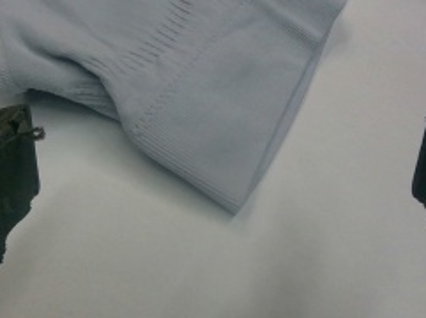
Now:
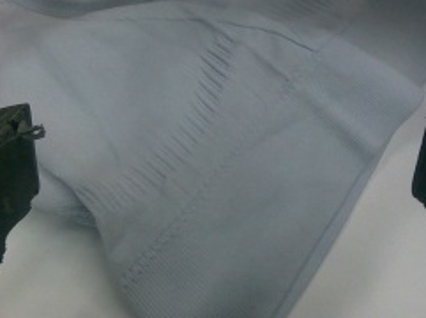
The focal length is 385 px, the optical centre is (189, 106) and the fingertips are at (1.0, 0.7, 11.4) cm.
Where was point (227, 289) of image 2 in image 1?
[225, 130]
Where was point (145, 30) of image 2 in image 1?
out of view
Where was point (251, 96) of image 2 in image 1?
[217, 2]
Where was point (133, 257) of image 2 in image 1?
[142, 108]
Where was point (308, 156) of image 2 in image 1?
[269, 43]
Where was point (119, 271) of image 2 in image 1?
[132, 122]
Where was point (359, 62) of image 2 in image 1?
out of view
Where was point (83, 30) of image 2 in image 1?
out of view
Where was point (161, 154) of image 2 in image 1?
[151, 42]
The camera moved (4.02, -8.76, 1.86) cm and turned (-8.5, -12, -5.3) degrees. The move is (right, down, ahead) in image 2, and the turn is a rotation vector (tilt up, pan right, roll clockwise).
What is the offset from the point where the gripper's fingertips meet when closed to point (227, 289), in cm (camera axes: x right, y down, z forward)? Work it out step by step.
Match in image 1: (225, 130)
Lens distortion: small
With the camera's turn undone = (225, 130) rotated by (8.5, 12, 5.3) degrees = (310, 80)
Disparity in y = 80 − 289 = -209 px
Pixels from centre = 80 − 106 = -26 px
Depth = (focal length × move down − pixels from centre × move ahead) ÷ disparity = (385 × (-8.76) − (-26) × 1.86) ÷ (-209) = (-3372.6 − (-48.36)) ÷ (-209) = -3324.24 ÷ (-209) = 15.9 cm
Right of the camera = (x − centre x) × depth ÷ focal length = (227 − 189) × 15.9 ÷ 385 = 1.6 cm
Down from the camera = (y − centre y) × depth ÷ focal length = (289 − 106) × 15.9 ÷ 385 = 7.6 cm
Offset = (right, down, depth) − fingertips = (1.6, 7.6, 15.9) − (1.0, 0.7, 11.4) = (0.6, 6.9, 4.5) cm
Between the fingers? no
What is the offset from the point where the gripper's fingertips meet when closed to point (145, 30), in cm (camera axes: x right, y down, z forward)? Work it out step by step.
Match in image 1: out of view, so can't triangulate
Estimated depth ≈ 21.6 cm
Right of the camera = (x − centre x) × depth ÷ focal length = (145 − 189) × 21.6 ÷ 385 = -2.5 cm
Down from the camera = (y − centre y) × depth ÷ focal length = (30 − 106) × 21.6 ÷ 385 = -4.3 cm
Offset = (right, down, depth) − fingertips = (-2.5, -4.3, 21.6) − (1.0, 0.7, 11.4) = (-3.5, -5.0, 10.2) cm
Between the fingers? no
